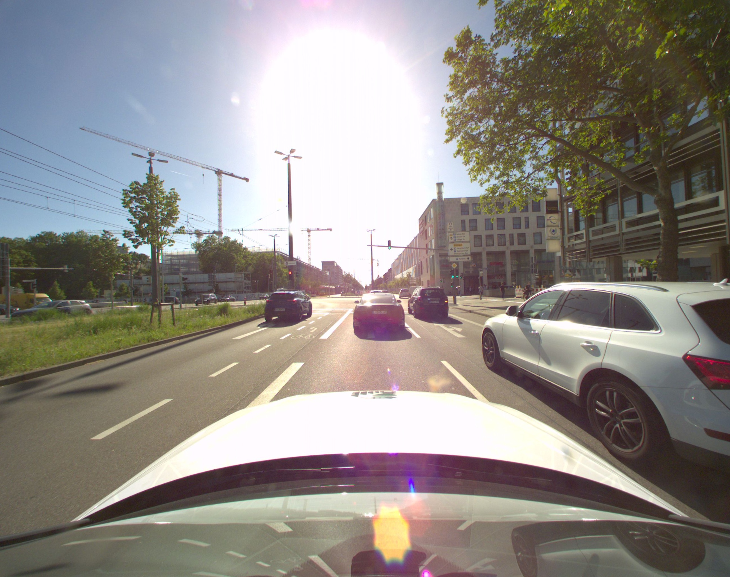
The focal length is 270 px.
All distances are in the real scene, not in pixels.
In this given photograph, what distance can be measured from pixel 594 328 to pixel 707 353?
0.97 metres

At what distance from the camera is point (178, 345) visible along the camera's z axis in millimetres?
7982

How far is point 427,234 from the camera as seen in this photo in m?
67.2

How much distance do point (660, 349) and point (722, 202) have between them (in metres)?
17.0

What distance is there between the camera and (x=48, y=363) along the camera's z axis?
220 inches

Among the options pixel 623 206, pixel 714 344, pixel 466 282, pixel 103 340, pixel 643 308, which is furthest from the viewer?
pixel 466 282

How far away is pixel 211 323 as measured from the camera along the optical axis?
11.6m

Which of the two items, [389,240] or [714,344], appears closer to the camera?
[714,344]

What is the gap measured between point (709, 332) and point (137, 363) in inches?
336

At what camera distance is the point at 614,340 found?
8.43 ft

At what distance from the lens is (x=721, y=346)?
1.87 metres

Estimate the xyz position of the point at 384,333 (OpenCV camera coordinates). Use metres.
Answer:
(0.49, 1.62, 9.63)

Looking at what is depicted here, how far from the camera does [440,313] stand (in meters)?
14.5

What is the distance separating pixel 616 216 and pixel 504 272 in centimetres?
4551

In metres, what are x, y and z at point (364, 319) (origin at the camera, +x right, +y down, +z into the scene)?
(-0.20, 1.13, 9.69)

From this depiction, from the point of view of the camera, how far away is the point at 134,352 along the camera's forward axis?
22.9 feet

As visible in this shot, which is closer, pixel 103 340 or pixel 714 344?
pixel 714 344

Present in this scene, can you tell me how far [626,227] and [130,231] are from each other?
25.5m

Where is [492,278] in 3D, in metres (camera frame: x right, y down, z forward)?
(29.19, -1.92, 65.18)

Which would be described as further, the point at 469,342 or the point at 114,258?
the point at 114,258

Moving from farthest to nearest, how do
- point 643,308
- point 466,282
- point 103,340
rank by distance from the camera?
1. point 466,282
2. point 103,340
3. point 643,308

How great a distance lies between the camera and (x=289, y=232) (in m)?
25.7

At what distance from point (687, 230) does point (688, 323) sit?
57.7ft
